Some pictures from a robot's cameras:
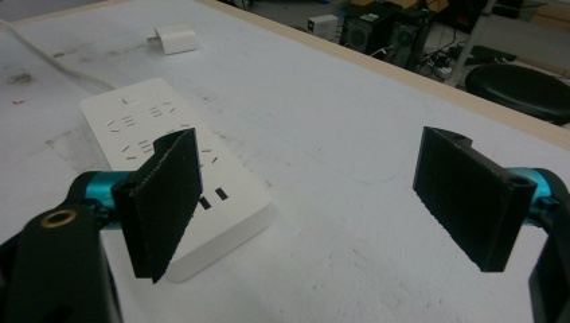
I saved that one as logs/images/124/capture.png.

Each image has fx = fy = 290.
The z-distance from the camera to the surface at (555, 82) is 90.2 centimetres.
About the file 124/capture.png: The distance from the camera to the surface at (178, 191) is 9.3 centimetres.
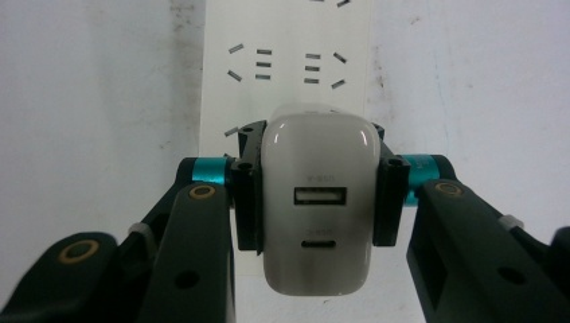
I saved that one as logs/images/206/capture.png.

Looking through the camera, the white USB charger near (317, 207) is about 8.4 centimetres away.
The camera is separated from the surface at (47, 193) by 17.1 centimetres.
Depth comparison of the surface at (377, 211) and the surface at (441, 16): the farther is the surface at (441, 16).
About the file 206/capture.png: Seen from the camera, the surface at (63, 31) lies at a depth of 16.6 centimetres.
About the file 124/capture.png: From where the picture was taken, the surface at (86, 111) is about 27.9 centimetres away.
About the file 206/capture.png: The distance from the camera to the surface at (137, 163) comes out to 17.5 centimetres.
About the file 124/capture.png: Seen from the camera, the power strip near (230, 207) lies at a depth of 21.0 centimetres.
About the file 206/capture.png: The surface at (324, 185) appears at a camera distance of 8.3 centimetres.
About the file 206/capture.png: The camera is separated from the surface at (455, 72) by 19.0 centimetres.
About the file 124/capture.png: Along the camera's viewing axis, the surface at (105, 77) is 37.5 centimetres out.
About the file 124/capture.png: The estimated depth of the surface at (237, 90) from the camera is 36.8 centimetres.
